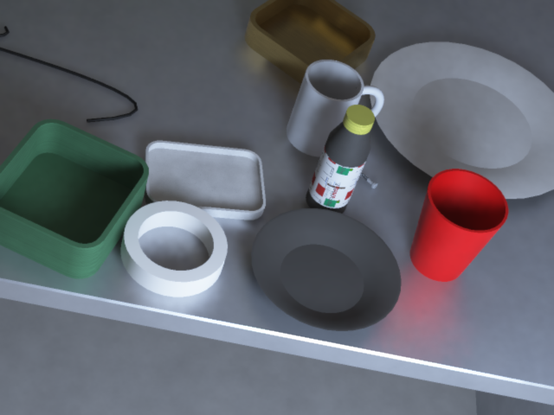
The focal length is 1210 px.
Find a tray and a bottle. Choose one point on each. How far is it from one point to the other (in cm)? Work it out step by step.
Tray: at (206, 178), depth ≈ 129.3 cm
Bottle: at (342, 161), depth ≈ 124.0 cm
Gap across the image ≈ 14.3 cm
Depth gap = 129.3 − 124.0 = 5.3 cm
Distance = √(gap across the image² + depth gap²) = √(14.3² + 5.3²) = 15.3 cm
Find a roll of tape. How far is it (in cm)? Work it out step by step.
Pixel: (166, 277)
Edges: (123, 232), (223, 265)
Apparent span = √((223 − 123)² + (265 − 232)²) = 105 px
Real span ≈ 10.3 cm
Distance from the camera = focal length × real span / apparent span = 1210 × 10.3 / 105 = 118.7 cm
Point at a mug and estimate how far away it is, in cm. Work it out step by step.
Pixel: (323, 110)
Edges: (298, 148), (357, 72)
Apparent span = √((357 − 298)² + (148 − 72)²) = 96 px
Real span ≈ 10.7 cm
Distance from the camera = focal length × real span / apparent span = 1210 × 10.7 / 96 = 134.9 cm
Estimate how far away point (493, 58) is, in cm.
153.3
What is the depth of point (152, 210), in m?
1.218
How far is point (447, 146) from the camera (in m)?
1.416
